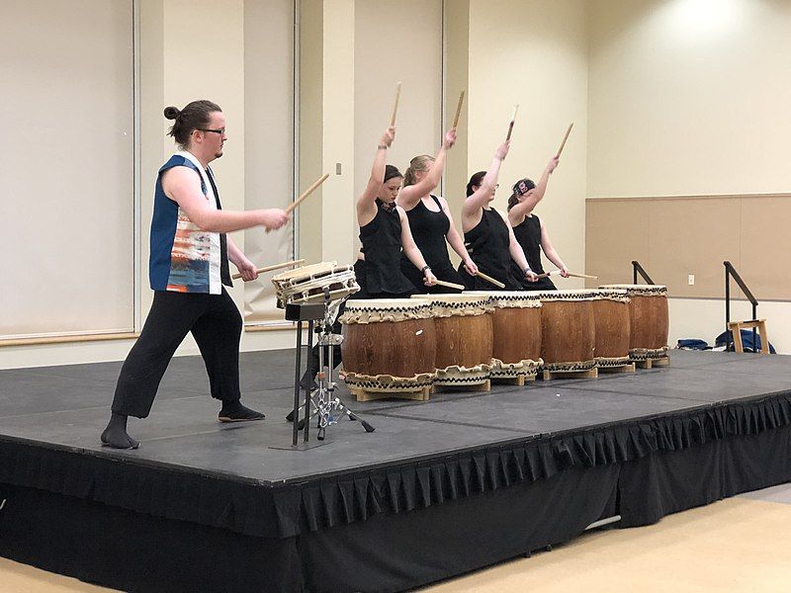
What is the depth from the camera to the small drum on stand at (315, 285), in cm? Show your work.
Edge pixels: (275, 293), (355, 277)
Actual size parallel to the image plane ≈ 30.4 cm
Size in pixels = √((355 − 275)² + (293 − 277)²) = 82 px
Focal length ≈ 1100 px
Depth = focal length × actual size / size in pixels = 1100 × 30.4 / 82 = 407.8 cm
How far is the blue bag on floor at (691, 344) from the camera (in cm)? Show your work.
Edge pixels: (675, 345), (710, 347)
Actual size parallel to the image plane ≈ 35.5 cm
Size in pixels = √((710 − 675)² + (347 − 345)²) = 35 px
Depth = focal length × actual size / size in pixels = 1100 × 35.5 / 35 = 1115.7 cm
